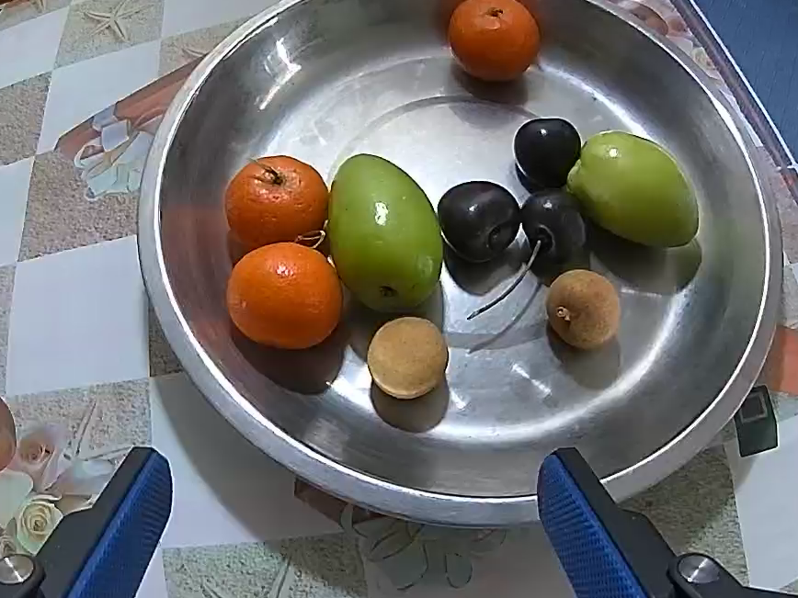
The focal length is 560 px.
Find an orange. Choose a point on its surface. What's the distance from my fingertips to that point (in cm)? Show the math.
Where the fingertips would meet: at (355, 461), depth ~ 12.9 cm
Orange: at (284, 290), depth ~ 17.0 cm
Forward = object depth - fingertip depth = 17.0 - 12.9 = 4.1 cm
Right of the fingertips ~ -2.1 cm
Down from the fingertips ~ -4.1 cm
Distance = sqrt(forward**2 + right**2 + down**2) = sqrt(4.1**2 + (-2.1)**2 + (-4.1)**2) = 6.2 cm
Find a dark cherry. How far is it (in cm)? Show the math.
Pixel: (478, 211)
Edge pixels: (470, 181), (489, 259)
Apparent span = sqrt((489 - 470)**2 + (259 - 181)**2) = 80 px
Physical span ~ 2.8 cm
Distance = focal length * physical span / apparent span = 560 * 2.8 / 80 = 19.6 cm
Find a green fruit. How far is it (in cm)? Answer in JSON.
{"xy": [381, 216], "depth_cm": 17.2}
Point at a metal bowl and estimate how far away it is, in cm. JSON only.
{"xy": [345, 66], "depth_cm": 23.8}
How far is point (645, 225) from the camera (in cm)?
17.9
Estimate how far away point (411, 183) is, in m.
0.183
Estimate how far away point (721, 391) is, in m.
0.144
